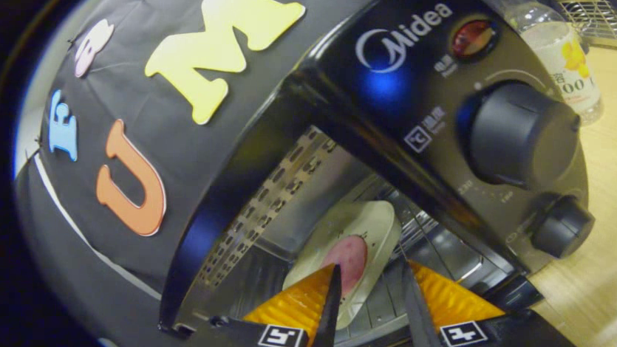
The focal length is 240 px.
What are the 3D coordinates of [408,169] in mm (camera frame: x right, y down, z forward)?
(28, -1, 62)

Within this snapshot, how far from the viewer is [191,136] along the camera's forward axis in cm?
46.9

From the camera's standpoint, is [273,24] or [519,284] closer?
[519,284]

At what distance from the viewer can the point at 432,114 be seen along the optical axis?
0.175 ft

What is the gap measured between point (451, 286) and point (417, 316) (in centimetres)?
2.7

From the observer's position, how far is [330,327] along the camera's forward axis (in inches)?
3.05

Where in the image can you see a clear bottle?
(548, 43)

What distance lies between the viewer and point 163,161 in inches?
19.11

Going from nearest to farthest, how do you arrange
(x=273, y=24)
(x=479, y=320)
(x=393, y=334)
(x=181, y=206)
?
(x=479, y=320)
(x=393, y=334)
(x=273, y=24)
(x=181, y=206)

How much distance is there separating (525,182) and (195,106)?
536mm

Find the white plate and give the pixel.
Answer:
(374,228)

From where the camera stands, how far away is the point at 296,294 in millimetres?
103

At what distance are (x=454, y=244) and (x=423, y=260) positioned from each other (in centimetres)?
3.4

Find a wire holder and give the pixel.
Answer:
[592,13]

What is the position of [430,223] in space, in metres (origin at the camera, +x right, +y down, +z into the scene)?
(0.117, 0.057, 0.205)

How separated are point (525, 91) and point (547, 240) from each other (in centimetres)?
8.3

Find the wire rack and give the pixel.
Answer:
(440,246)

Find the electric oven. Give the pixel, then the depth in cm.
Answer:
(407, 95), 5.2 cm

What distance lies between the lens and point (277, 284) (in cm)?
28.4

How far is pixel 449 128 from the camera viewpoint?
0.05 meters

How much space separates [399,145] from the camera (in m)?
0.06

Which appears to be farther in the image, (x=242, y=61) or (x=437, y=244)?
(x=242, y=61)

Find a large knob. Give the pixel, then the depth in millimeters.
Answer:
[518, 135], 40 millimeters
